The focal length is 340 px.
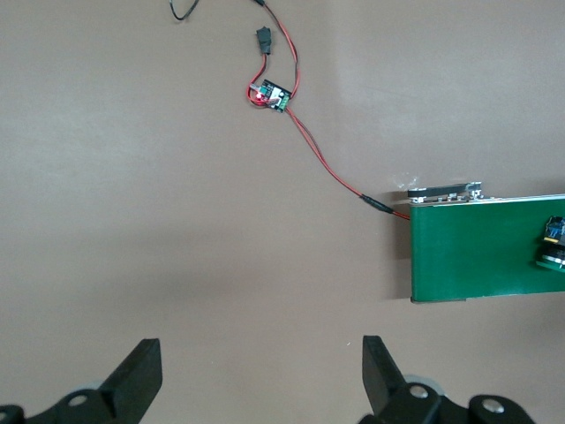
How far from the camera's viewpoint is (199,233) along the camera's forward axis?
1.931 ft

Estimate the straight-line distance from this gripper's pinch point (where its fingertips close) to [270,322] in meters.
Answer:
0.466

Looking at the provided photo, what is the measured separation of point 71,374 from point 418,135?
0.756m

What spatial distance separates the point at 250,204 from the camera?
1.901 feet

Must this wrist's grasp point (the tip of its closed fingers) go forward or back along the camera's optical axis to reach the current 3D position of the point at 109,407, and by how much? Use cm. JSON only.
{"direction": "back", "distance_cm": 5.6}

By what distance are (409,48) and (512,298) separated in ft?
1.515

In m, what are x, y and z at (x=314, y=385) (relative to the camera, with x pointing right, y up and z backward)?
(0.055, -0.315, -0.631)

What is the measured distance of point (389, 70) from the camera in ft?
1.773

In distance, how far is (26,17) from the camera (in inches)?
21.05

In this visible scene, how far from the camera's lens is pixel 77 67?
1.794ft

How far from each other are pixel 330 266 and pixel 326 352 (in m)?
0.164

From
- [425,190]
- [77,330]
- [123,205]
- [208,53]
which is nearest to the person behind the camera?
[425,190]

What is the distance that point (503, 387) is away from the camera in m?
0.625

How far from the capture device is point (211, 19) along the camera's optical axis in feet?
1.747

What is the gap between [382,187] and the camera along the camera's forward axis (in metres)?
0.571

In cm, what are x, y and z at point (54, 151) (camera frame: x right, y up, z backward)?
(-38.8, 10.8, -56.9)

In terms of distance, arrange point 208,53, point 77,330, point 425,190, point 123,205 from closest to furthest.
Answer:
1. point 425,190
2. point 208,53
3. point 123,205
4. point 77,330

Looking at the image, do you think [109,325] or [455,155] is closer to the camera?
[455,155]

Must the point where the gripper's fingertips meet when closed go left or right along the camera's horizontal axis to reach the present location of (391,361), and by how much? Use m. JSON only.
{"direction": "right", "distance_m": 0.049}

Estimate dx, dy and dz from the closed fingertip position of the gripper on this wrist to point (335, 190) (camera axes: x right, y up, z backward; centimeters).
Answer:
(9.5, 10.5, -40.9)

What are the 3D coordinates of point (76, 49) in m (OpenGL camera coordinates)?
(-0.334, 0.267, -0.542)

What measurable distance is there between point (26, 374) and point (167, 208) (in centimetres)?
42.3

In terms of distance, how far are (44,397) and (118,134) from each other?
1.692 ft

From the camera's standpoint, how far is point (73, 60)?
1.788 ft

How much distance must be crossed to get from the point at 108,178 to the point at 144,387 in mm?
522

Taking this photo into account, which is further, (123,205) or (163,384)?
(163,384)
